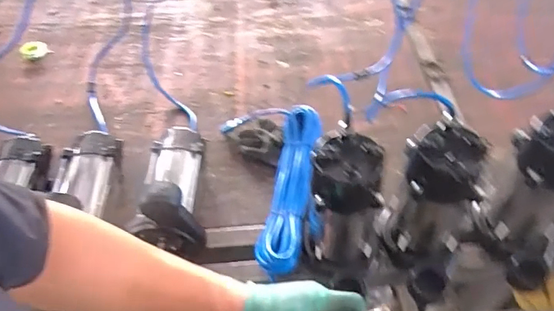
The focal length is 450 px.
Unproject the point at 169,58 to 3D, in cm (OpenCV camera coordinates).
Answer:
(-25.4, -22.8, 105.9)

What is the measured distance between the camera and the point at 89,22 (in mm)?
1140

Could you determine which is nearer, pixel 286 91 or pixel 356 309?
pixel 356 309

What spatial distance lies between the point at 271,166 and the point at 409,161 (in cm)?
31.5

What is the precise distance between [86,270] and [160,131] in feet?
1.644

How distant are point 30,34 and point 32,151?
522 millimetres

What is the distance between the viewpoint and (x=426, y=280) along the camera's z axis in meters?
0.625

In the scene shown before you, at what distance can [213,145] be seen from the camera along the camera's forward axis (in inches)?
34.39

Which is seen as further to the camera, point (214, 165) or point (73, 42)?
point (73, 42)

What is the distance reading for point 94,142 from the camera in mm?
775

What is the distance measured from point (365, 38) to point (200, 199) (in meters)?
0.558

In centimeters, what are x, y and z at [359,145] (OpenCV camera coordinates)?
(10.1, -1.2, 54.9)

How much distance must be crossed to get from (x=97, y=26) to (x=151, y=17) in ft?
0.450

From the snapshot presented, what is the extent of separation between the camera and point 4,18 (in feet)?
3.815

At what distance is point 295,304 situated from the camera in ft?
1.532

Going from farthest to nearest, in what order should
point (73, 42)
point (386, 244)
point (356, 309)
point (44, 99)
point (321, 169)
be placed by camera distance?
point (73, 42) → point (44, 99) → point (386, 244) → point (321, 169) → point (356, 309)

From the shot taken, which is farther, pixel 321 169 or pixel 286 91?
pixel 286 91

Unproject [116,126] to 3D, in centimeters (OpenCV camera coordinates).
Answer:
(-32.8, -6.0, 91.6)

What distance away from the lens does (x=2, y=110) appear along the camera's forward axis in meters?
0.967

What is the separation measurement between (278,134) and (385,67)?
0.242m

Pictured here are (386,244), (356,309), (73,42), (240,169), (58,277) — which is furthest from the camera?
(73,42)

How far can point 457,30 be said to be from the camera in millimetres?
1068

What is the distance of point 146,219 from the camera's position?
24.89 inches
